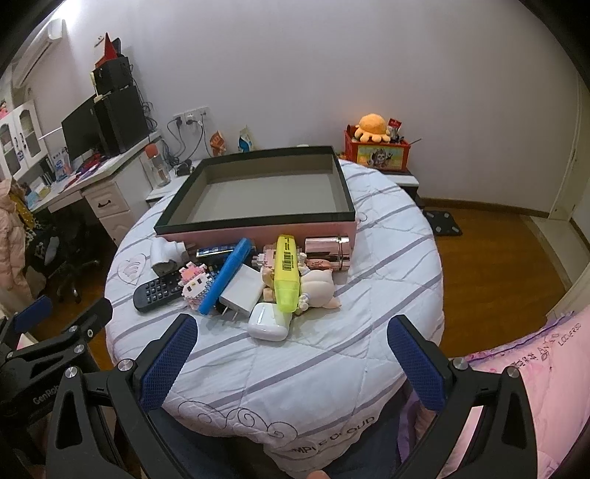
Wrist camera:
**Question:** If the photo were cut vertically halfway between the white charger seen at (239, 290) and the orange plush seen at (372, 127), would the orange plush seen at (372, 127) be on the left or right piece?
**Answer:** Right

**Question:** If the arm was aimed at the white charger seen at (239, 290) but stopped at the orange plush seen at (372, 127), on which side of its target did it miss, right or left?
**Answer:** Right

